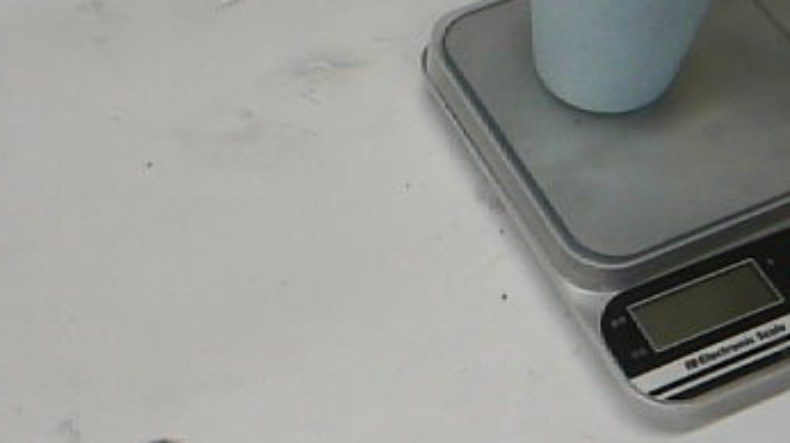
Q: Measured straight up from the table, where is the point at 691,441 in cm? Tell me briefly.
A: Relative to the table, the height of the point at 691,441 is 0.0 cm.
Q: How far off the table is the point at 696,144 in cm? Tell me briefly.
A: Relative to the table, the height of the point at 696,144 is 3.7 cm.
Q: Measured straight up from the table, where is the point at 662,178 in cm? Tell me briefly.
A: Relative to the table, the height of the point at 662,178 is 3.6 cm.
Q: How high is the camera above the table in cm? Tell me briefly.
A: The camera is 36.5 cm above the table.
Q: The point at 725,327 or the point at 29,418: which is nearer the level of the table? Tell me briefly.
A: The one that's lower is the point at 29,418.
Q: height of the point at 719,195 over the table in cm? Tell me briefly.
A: Relative to the table, the height of the point at 719,195 is 3.6 cm.
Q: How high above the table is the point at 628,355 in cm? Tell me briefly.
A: The point at 628,355 is 2.1 cm above the table.
